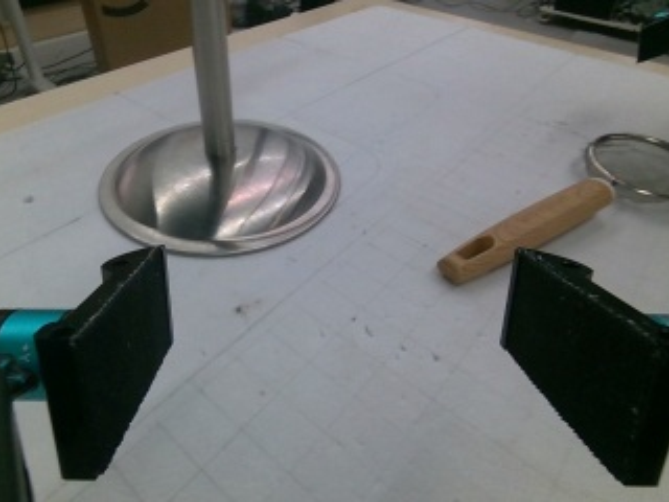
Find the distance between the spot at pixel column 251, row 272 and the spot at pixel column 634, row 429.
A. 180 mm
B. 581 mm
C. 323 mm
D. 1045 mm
A.

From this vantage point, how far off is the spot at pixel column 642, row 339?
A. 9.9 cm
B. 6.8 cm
B.

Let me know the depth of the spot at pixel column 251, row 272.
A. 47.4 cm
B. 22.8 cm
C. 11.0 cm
B.

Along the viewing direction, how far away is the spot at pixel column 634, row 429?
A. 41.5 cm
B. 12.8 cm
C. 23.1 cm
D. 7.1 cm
D.

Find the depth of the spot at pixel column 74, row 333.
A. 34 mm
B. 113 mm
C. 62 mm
C.

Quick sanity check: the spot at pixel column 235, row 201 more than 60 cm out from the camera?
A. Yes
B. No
B.

